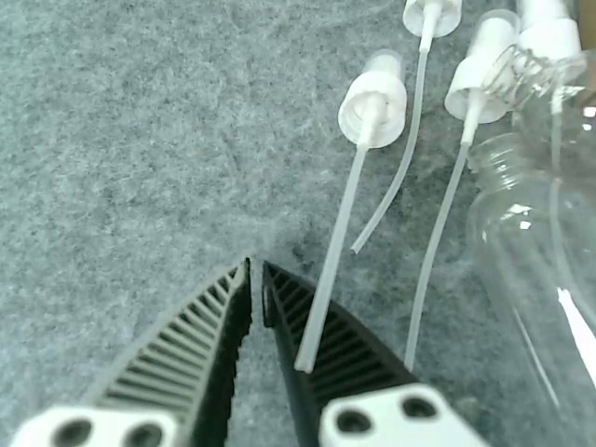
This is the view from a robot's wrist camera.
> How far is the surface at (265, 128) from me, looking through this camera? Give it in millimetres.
159 mm
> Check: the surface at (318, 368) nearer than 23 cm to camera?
yes
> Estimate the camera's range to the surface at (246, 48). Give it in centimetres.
16.8 cm
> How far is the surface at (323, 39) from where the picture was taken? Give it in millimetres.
169 mm
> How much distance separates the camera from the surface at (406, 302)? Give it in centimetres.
14.3 cm
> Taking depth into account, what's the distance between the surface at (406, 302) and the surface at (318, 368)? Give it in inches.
2.4 in
